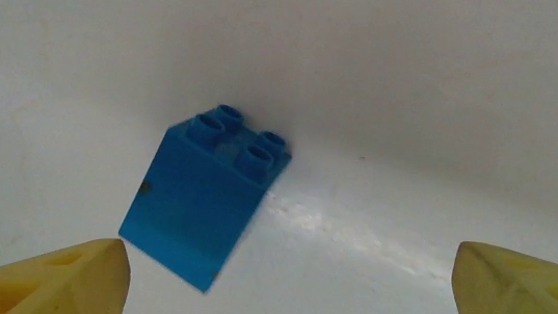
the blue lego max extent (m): 0.047
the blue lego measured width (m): 0.031
